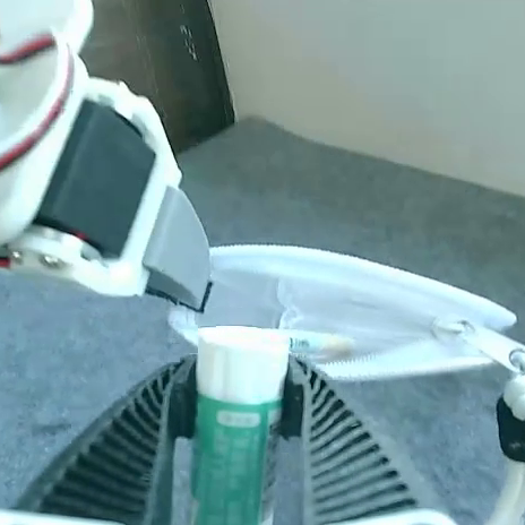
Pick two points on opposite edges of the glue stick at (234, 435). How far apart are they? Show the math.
Physical size ≈ 1.8 cm
Edge pixels: (195, 433), (277, 439)
Apparent size = √((277 - 195)² + (439 - 433)²) = 82 px
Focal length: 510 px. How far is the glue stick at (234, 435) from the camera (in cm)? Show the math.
Distance from the camera = focal length × physical size / apparent size = 510 × 1.8 / 82 = 11.2 cm
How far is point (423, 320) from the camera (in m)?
0.17
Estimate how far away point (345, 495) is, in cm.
8.3
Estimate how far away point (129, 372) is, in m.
0.40
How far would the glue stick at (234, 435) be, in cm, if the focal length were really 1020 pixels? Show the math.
Distance from the camera = focal length × physical size / apparent size = 1020 × 1.8 / 82 = 22.4 cm
